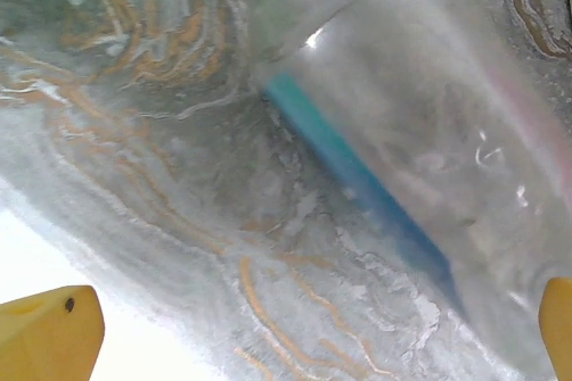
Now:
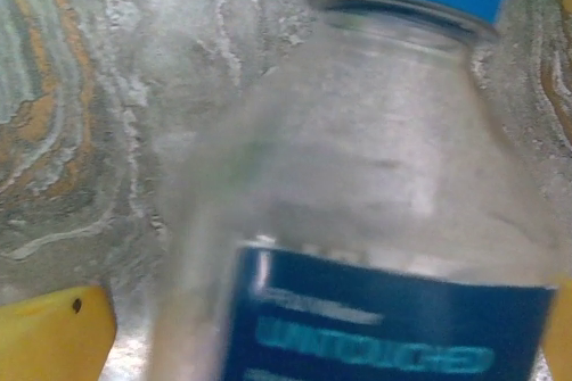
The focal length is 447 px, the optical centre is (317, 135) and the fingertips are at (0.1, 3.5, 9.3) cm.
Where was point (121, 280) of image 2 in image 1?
[243, 136]
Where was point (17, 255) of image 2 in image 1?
[180, 117]
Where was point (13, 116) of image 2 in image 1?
[178, 26]
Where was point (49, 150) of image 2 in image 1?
[199, 48]
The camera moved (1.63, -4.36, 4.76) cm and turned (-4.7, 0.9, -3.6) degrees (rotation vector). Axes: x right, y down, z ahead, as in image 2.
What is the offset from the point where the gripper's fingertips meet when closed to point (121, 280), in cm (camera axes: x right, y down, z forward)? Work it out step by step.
In image 1: (243, 136)
Lens distortion: small
With the camera's turn undone = (243, 136) rotated by (4.7, -0.9, 3.6) degrees = (237, 94)
Disparity in y = 94 - 280 = -186 px
Pixels from centre = 94 - 135 = -41 px
Depth = (focal length × move down - pixels from centre × move ahead) / disparity = (447 × (-4.36) - (-41) × 4.76) / (-186) = (-1948.92 - (-195.16)) / (-186) = -1753.76 / (-186) = 9.4 cm
Right of the camera = (x - centre x) × depth / focal length = (121 - 317) × 9.4 / 447 = -4.1 cm
Down from the camera = (y - centre y) × depth / focal length = (280 - 135) × 9.4 / 447 = 3.0 cm
From the fingertips = (right, down, depth) - fingertips = (-4.1, 3.0, 9.4) - (0.1, 3.5, 9.3) = (-4.2, -0.5, 0.1) cm
If I closed now, would that point be between the fingertips? maybe
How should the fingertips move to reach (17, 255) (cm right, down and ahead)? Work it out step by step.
In image 1: (180, 117)
Lens distortion: small
With the camera's turn undone = (180, 117) rotated by (4.7, -0.9, 3.6) degrees = (174, 71)
Disparity in y = 71 - 255 = -184 px
Pixels from centre = 71 - 135 = -64 px
Depth = (focal length × move down - pixels from centre × move ahead) / disparity = (447 × (-4.36) - (-64) × 4.76) / (-184) = (-1948.92 - (-304.64)) / (-184) = -1644.28 / (-184) = 8.9 cm
Right of the camera = (x - centre x) × depth / focal length = (17 - 317) × 8.9 / 447 = -6.0 cm
Down from the camera = (y - centre y) × depth / focal length = (255 - 135) × 8.9 / 447 = 2.4 cm
From the fingertips = (right, down, depth) - fingertips = (-6.0, 2.4, 8.9) - (0.1, 3.5, 9.3) = (-6.1, -1.1, -0.4) cm
If I closed now, would that point be between the fingertips? no
